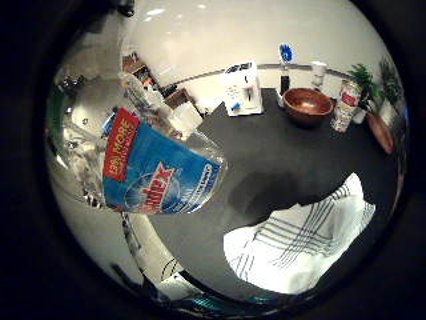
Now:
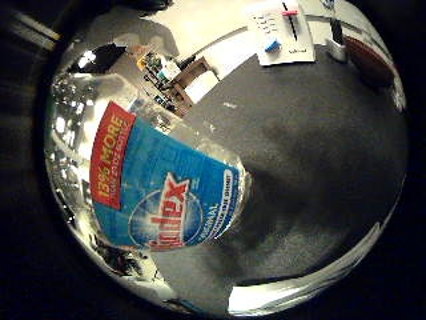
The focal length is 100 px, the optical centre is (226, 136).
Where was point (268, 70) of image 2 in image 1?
[232, 118]
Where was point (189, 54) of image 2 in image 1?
[171, 81]
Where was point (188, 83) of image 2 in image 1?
[170, 111]
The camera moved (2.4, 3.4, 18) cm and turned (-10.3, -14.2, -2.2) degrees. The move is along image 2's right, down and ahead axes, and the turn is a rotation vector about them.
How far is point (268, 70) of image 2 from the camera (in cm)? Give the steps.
In image 1: (232, 118)
Lens distortion: too large to triangulate
Estimated depth ≈ 23.8 cm
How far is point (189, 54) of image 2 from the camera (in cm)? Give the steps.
In image 1: (171, 81)
Lens distortion: too large to triangulate
Estimated depth ≈ 94.5 cm
